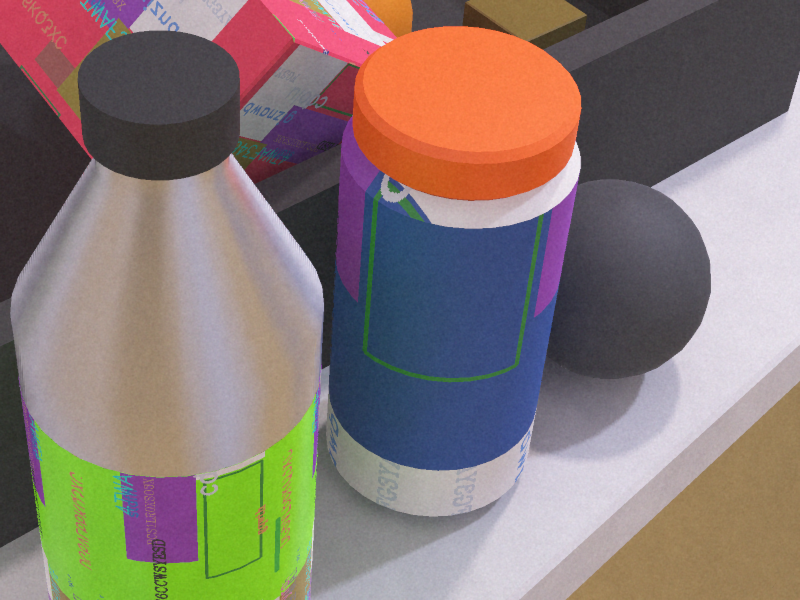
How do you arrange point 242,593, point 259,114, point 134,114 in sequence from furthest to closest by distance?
point 259,114 > point 242,593 > point 134,114

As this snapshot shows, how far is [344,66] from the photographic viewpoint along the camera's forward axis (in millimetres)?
449

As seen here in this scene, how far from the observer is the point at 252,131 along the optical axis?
17.45 inches

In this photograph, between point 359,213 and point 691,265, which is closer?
point 359,213

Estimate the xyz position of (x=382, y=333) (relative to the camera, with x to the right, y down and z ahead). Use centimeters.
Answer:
(-0.5, 0.9, 42.1)

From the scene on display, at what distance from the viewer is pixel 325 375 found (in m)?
0.510

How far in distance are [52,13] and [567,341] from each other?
0.178 meters

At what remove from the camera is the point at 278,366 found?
0.325 metres

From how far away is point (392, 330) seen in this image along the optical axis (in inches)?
16.46

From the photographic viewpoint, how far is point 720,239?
572 mm

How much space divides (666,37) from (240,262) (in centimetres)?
26.6

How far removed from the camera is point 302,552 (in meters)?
0.380

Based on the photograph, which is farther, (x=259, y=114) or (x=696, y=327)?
(x=696, y=327)

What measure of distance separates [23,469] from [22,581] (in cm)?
3.2

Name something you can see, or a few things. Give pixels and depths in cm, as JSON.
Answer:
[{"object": "ball", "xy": [627, 282], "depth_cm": 47.4}]

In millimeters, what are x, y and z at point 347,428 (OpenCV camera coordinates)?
(-15, 36, 457)

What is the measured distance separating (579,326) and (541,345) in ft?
0.150

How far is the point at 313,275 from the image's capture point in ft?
1.125
